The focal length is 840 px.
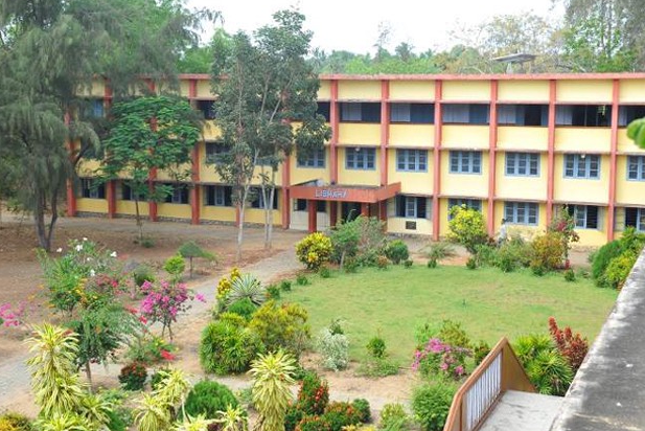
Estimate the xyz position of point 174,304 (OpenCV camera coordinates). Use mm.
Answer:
(-3459, 2081, 19699)

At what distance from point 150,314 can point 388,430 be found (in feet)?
26.2

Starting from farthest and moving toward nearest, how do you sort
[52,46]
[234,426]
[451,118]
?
[451,118]
[52,46]
[234,426]

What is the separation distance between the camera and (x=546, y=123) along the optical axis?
33.2 m

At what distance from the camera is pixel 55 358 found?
13.0 m

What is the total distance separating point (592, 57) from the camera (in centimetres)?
4678

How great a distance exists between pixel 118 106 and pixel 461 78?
1363 cm

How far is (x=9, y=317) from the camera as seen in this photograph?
18453 millimetres

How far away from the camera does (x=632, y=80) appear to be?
3099cm

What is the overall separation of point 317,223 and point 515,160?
8.96 m

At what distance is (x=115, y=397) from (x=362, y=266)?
15814 mm

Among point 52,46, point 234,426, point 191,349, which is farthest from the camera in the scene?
point 52,46

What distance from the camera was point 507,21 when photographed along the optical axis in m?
62.6

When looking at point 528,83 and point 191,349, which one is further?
point 528,83

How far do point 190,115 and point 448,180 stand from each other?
11.0 metres

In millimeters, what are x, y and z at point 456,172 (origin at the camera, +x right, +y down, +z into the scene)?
(5537, -1796, 34934)

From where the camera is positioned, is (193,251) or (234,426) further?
(193,251)

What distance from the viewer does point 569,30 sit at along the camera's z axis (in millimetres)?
50025

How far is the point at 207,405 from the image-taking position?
552 inches

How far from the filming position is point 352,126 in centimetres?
3622

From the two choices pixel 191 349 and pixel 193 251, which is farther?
pixel 193 251

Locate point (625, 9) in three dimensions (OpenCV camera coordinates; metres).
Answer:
(16.09, -10.90, 44.69)

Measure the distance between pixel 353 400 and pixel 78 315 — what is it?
7.56m
